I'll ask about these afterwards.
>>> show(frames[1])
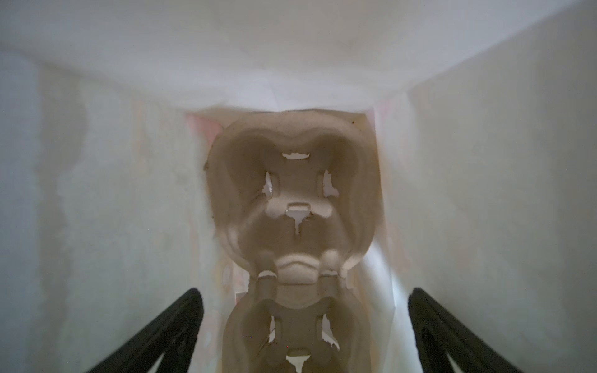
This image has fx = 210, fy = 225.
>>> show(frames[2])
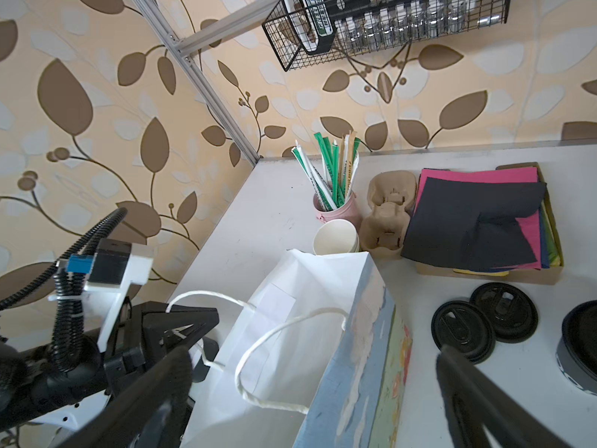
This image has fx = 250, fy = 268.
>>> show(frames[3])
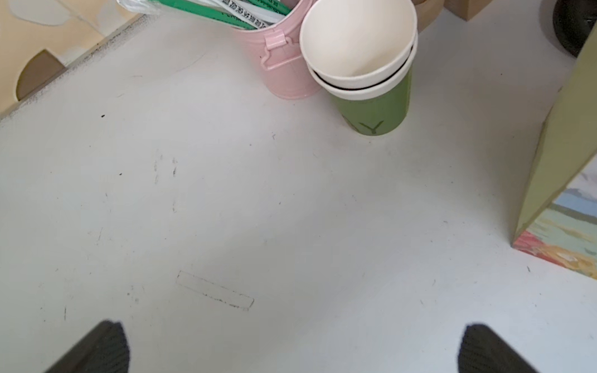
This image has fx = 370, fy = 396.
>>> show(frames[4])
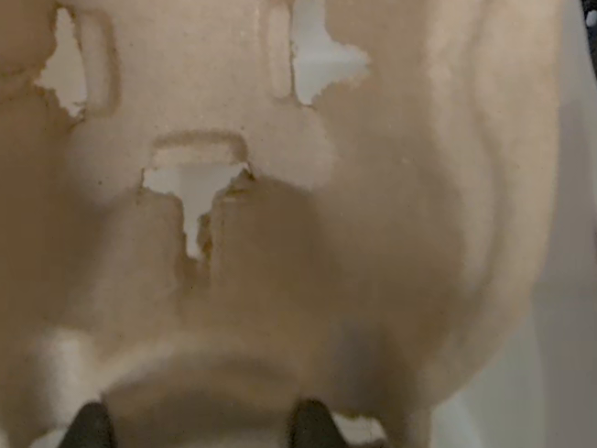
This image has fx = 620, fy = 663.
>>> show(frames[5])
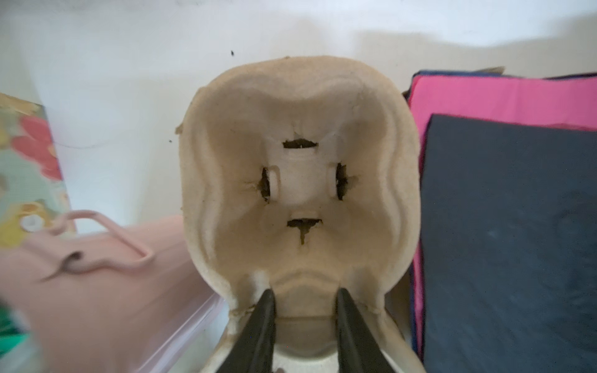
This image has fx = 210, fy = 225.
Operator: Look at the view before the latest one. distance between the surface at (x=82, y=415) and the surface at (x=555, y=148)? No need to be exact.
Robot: 0.07 m
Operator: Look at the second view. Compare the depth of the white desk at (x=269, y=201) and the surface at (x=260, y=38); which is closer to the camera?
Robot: the surface at (x=260, y=38)
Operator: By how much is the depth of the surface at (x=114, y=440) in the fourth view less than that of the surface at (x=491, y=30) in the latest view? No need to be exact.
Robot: 0.07 m
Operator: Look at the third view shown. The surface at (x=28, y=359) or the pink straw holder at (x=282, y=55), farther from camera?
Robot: the surface at (x=28, y=359)
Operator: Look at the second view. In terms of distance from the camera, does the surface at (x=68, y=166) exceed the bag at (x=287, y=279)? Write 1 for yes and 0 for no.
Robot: 1
